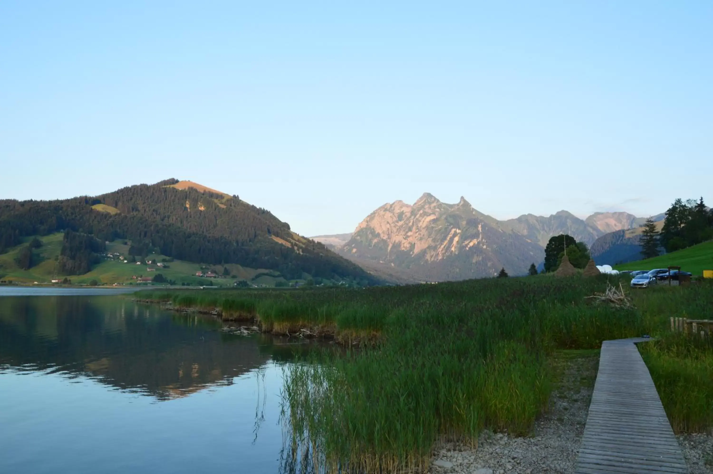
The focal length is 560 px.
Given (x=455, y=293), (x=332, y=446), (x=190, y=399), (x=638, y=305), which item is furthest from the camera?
(x=455, y=293)

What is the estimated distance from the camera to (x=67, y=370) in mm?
29719

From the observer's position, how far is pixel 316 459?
45.2 feet

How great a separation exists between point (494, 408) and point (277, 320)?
31.6 metres

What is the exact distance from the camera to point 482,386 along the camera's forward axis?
14.4 metres

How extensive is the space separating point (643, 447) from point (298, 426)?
8.76 m

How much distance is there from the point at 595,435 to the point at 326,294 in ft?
150

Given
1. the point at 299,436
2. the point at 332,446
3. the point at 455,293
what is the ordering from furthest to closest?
the point at 455,293
the point at 299,436
the point at 332,446

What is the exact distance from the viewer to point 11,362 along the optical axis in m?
32.1

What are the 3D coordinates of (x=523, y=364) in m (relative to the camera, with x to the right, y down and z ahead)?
(5.05, 3.84, 17.00)

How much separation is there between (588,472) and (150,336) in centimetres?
4185

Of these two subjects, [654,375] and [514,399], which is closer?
[514,399]

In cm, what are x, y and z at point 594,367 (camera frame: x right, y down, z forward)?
(850, 466, 2011)

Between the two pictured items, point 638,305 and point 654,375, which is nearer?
point 654,375

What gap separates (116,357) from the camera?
34344 millimetres

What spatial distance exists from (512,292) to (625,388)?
866 inches

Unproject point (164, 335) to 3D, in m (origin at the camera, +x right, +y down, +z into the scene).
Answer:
(-15.84, 8.13, 46.25)

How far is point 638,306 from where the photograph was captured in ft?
96.9

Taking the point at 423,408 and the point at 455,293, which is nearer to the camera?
the point at 423,408

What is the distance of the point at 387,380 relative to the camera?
14695mm

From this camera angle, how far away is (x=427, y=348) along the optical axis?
61.1ft

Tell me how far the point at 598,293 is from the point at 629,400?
20.8m

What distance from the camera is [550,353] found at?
72.6 feet
